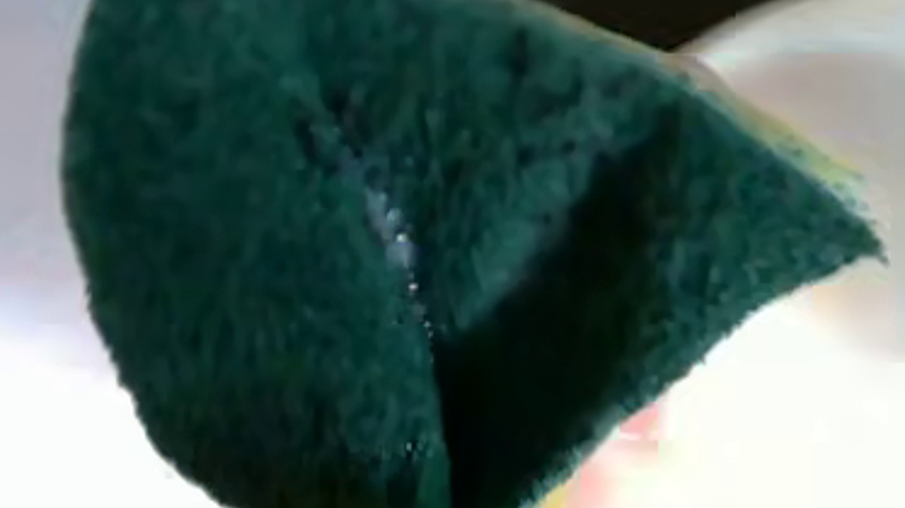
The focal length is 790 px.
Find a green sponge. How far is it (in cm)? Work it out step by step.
Position in the image: (434, 223)
Edge pixels: (77, 53), (642, 405)
Size in the image = √((642 − 77)² + (405 − 53)²) = 666 px
True size ≈ 7.0 cm
Distance from the camera = focal length × true size / size in the image = 790 × 7.0 / 666 = 8.3 cm
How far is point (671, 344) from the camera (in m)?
0.081
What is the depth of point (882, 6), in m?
0.198
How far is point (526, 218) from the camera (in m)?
0.085
